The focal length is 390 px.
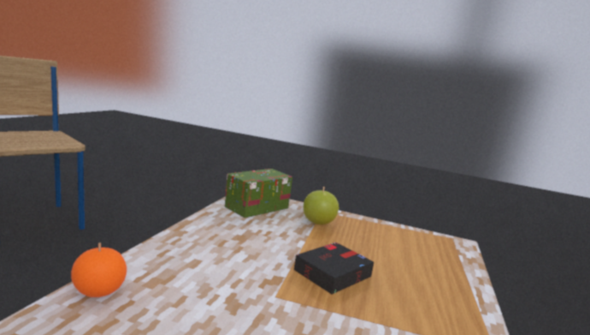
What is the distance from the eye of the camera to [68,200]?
2.458 metres

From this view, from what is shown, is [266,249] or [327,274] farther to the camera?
[266,249]

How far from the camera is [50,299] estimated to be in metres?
0.448

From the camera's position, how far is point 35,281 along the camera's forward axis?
1588 mm

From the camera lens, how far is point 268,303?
49.6 centimetres

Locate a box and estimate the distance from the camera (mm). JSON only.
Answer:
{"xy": [333, 266], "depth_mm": 558}

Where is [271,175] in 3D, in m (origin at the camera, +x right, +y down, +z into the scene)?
(-0.050, 0.017, 0.822)

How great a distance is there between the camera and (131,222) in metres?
2.258

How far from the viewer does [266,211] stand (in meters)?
0.802

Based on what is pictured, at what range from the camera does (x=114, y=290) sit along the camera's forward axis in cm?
45.8

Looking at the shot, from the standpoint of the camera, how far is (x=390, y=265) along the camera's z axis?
646mm

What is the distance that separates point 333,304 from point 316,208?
0.257 meters

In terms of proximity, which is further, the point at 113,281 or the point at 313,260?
the point at 313,260

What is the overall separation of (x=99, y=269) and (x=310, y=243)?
1.157 ft

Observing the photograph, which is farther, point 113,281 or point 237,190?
point 237,190

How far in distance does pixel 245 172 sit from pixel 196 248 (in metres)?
0.239

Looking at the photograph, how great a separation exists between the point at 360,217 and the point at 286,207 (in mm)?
164

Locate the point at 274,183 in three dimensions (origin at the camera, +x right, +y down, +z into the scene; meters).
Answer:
(-0.043, 0.034, 0.798)
